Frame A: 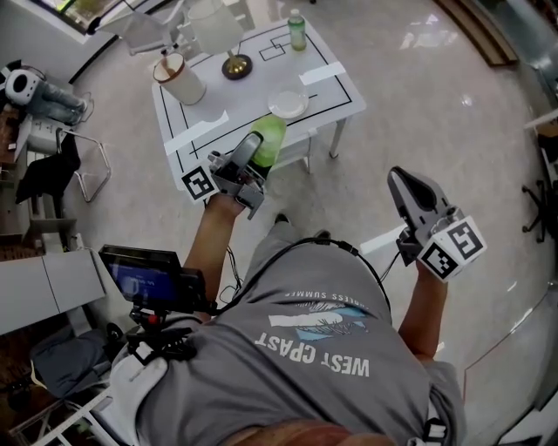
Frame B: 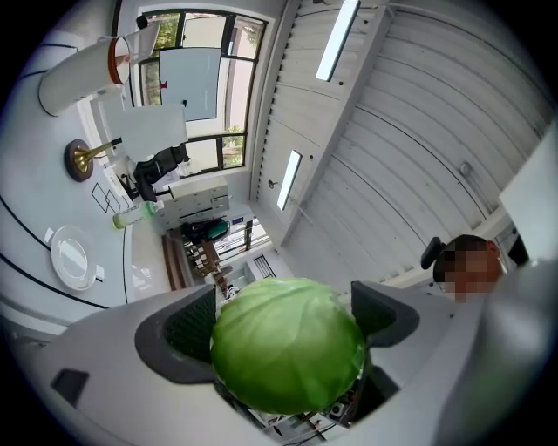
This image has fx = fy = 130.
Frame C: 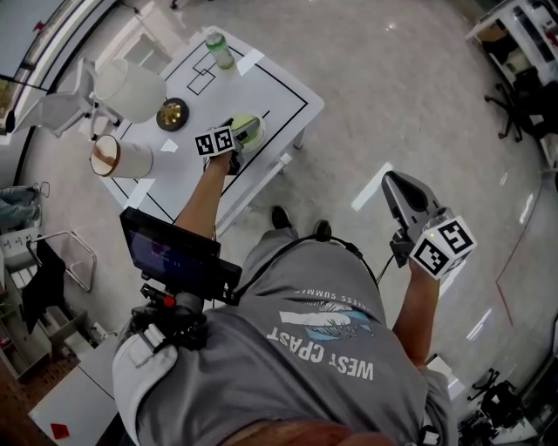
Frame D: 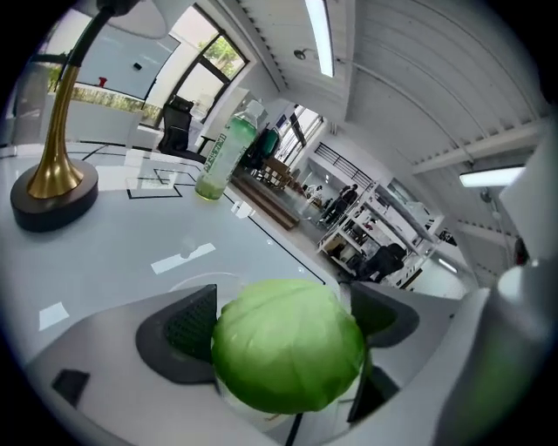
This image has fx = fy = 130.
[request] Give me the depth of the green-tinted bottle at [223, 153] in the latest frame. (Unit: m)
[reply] approximately 0.21 meters
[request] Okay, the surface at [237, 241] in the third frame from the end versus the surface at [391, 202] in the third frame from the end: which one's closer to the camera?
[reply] the surface at [391, 202] in the third frame from the end
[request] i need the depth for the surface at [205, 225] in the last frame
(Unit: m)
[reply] approximately 0.18 meters
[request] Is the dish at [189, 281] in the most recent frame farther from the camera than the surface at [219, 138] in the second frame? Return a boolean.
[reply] false
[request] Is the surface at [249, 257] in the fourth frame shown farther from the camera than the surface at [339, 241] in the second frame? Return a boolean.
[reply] false
